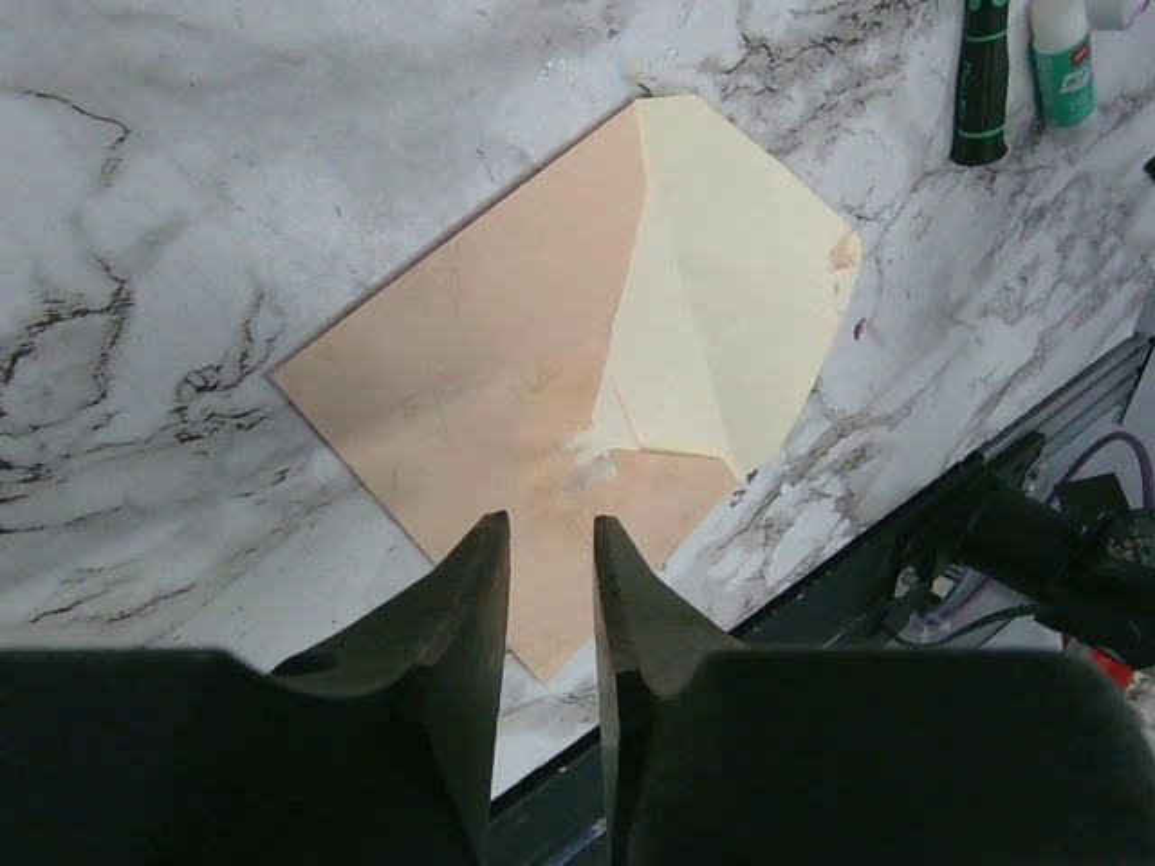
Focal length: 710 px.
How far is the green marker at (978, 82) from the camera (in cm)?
25.1
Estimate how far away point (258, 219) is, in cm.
13.7
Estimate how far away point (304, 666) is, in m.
0.071
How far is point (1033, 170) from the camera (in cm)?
35.0
